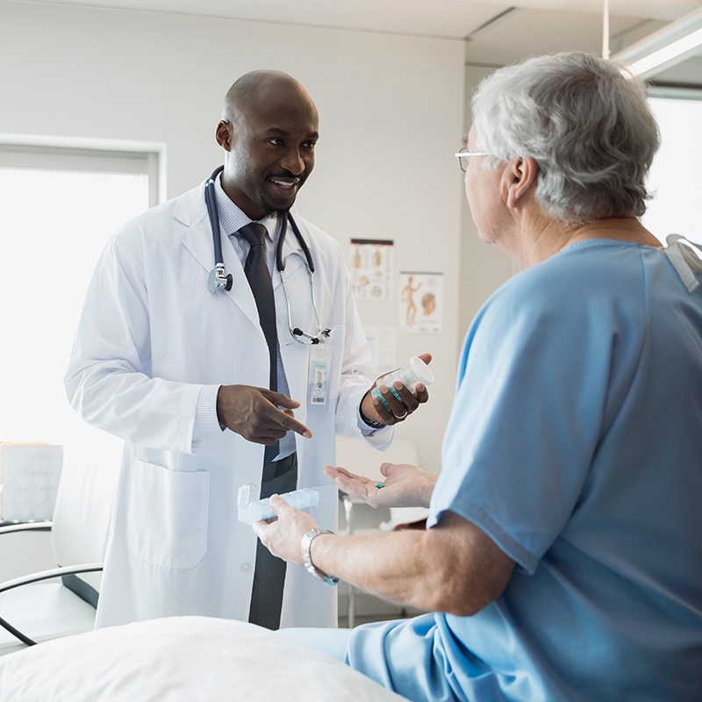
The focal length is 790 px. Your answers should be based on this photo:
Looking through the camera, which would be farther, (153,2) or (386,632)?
(153,2)

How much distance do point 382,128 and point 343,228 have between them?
22.2 inches

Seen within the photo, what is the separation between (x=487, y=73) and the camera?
179 inches

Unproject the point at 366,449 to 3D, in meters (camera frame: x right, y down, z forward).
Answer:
(0.08, 0.52, 4.13)

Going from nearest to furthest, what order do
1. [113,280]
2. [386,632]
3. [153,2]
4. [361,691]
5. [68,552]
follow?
1. [361,691]
2. [386,632]
3. [113,280]
4. [68,552]
5. [153,2]

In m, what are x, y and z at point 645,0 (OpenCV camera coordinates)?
(1.34, -1.59, 3.57)

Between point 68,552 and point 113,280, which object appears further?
point 68,552

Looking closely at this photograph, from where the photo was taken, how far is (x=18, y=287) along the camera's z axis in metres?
4.00

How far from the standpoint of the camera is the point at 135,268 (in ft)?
6.28

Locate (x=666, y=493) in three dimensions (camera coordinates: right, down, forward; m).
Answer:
(0.37, 0.17, 0.93)

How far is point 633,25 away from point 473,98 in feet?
11.4

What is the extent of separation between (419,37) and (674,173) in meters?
1.47

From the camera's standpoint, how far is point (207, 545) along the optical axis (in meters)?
1.87

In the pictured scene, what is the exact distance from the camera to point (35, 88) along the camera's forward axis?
3.68 metres

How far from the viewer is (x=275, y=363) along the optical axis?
1981mm

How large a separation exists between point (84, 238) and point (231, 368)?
2.46 meters

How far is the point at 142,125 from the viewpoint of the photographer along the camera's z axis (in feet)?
12.5

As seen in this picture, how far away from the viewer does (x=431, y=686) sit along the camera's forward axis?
3.34 ft

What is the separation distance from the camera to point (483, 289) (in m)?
4.71

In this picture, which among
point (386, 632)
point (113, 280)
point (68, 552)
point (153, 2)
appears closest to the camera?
point (386, 632)

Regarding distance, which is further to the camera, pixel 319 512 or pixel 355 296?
pixel 355 296

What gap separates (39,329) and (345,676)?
3.52m

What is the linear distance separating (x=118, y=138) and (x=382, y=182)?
4.39ft
